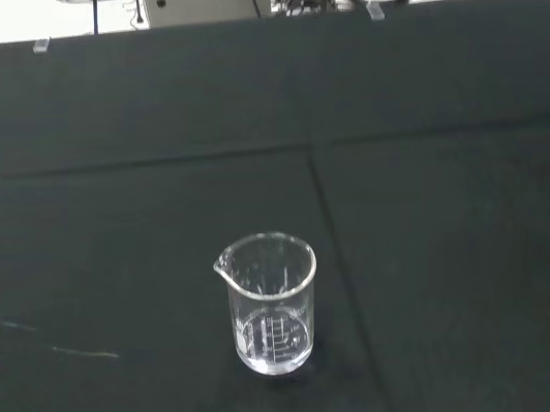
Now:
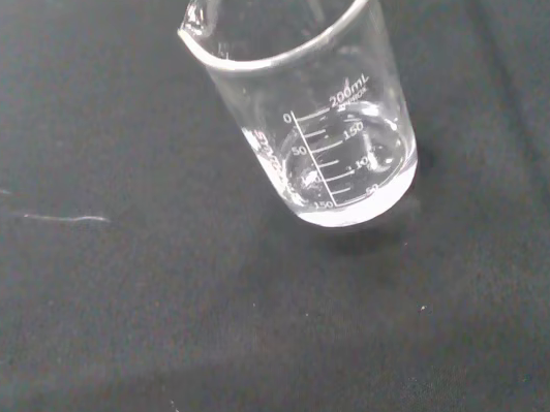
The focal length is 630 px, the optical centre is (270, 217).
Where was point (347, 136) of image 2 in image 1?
[289, 328]
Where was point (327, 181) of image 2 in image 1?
[273, 349]
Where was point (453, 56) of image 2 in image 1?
[329, 285]
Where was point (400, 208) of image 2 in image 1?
[304, 367]
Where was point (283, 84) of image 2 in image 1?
[270, 302]
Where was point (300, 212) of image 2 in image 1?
[251, 364]
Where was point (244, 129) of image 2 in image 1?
[237, 317]
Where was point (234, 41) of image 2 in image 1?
[236, 272]
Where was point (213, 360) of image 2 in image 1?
out of view
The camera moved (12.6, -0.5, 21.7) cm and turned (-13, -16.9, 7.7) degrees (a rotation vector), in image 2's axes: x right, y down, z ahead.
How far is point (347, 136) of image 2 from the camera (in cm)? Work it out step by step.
Match in image 1: (289, 328)
Lens distortion: small
Without the rotation = (289, 328) rotated by (13, 16.9, -7.7) degrees = (487, 169)
Disparity in x = 487 - 347 = 140 px
Pixels from centre = 487 - 270 = 217 px
Depth = (focal length × move right - pixels from centre × move ahead) / disparity = (630 × 12.6 - 217 × 21.7) / 140 = (7938 - 4708.9) / 140 = 3229.1 / 140 = 23.1 cm
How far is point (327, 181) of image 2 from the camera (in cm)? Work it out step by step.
Match in image 1: (273, 349)
Lens distortion: small
Without the rotation = (273, 349) rotated by (13, 16.9, -7.7) degrees = (472, 192)
Disparity in x = 472 - 327 = 145 px
Pixels from centre = 472 - 270 = 202 px
Depth = (focal length × move right - pixels from centre × move ahead) / disparity = (630 × 12.6 - 202 × 21.7) / 145 = (7938 - 4383.4) / 145 = 3554.6 / 145 = 24.5 cm
